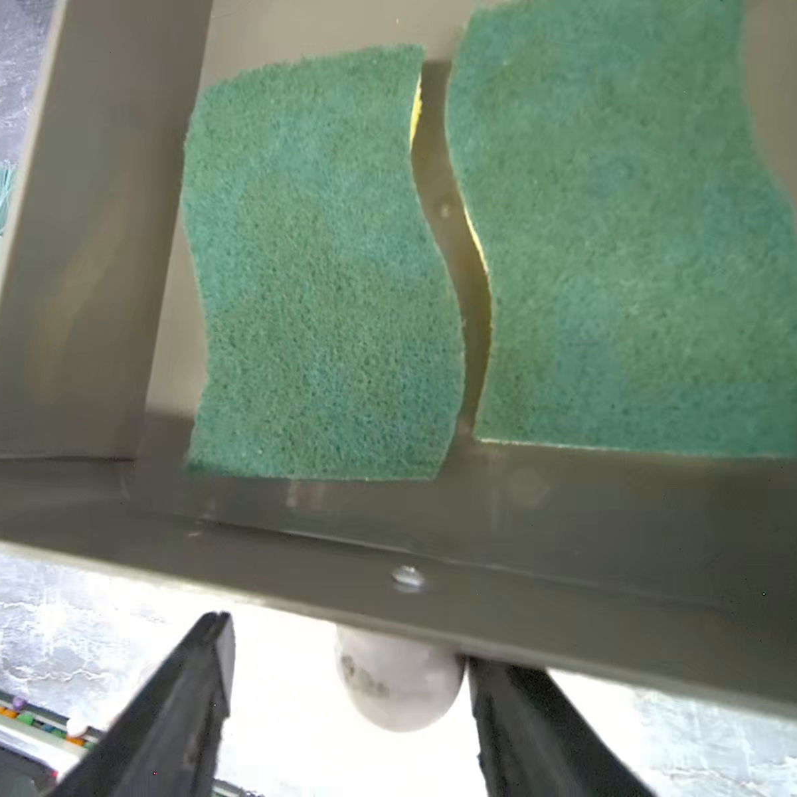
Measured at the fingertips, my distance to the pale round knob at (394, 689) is 0.5 in.
